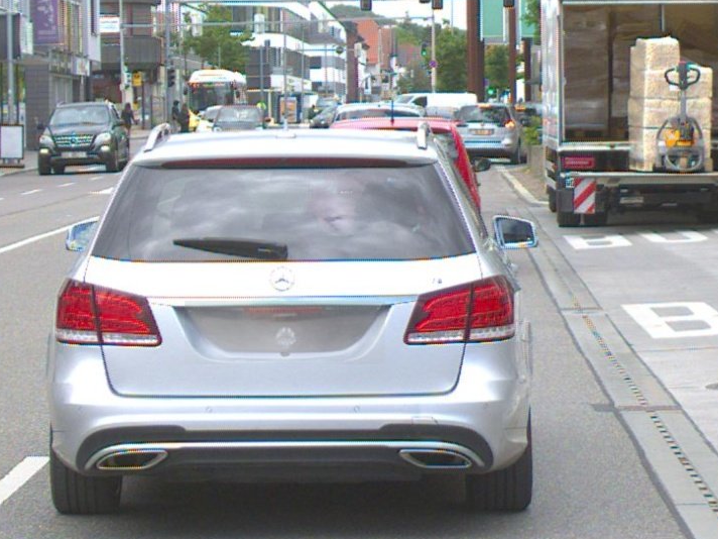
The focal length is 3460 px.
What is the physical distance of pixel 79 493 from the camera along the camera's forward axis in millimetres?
12731

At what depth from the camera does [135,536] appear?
12.6 m

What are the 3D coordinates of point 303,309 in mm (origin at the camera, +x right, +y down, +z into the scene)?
(-194, 135, 11915)

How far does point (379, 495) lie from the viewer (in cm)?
1217

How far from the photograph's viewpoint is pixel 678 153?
40.2 meters

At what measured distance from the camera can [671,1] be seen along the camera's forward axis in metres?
47.6

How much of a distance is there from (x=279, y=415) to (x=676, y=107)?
2863cm

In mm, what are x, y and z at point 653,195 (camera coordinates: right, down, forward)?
(3555, -882, 41600)

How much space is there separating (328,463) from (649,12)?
119ft

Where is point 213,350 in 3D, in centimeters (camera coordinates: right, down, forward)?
(-50, 28, 1194)

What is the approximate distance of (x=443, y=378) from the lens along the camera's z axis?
1194 cm

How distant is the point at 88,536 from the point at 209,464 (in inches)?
36.8

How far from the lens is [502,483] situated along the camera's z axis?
12058 millimetres

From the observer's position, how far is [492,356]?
12.0 metres

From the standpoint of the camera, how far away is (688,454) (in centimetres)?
1539
